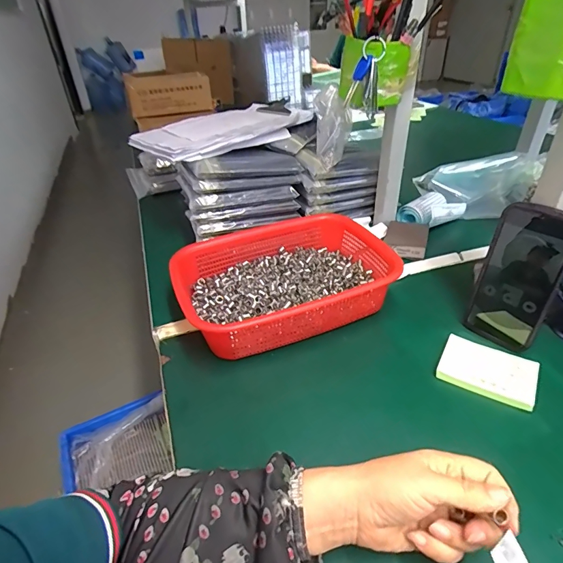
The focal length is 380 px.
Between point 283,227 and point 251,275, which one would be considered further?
point 283,227

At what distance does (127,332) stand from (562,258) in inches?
77.36

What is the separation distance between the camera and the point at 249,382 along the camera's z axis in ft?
1.476

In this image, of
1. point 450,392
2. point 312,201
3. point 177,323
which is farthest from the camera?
point 312,201

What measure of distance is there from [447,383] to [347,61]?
475 millimetres

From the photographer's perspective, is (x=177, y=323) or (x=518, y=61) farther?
(x=177, y=323)

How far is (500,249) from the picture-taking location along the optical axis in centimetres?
44.2

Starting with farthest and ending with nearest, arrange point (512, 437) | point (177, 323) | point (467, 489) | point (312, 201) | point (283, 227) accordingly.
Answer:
point (312, 201)
point (283, 227)
point (177, 323)
point (512, 437)
point (467, 489)

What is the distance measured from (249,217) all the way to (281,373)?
0.314 meters

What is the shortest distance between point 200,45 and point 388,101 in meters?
1.694

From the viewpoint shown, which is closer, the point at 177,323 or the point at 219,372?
the point at 219,372

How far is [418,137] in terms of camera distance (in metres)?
1.570

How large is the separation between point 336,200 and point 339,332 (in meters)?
0.298

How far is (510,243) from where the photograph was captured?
16.99 inches

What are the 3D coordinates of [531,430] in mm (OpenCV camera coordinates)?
(246, 146, 375)

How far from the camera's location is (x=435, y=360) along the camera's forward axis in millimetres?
447

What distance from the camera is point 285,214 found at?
2.255 ft

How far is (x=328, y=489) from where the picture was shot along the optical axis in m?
0.271

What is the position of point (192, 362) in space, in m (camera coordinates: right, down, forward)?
(-0.110, 0.101, 0.474)

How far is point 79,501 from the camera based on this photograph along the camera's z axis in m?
0.272

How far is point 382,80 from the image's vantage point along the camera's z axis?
54.6cm

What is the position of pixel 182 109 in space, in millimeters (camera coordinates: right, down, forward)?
(-344, -597, 1327)

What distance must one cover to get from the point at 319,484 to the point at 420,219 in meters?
0.558
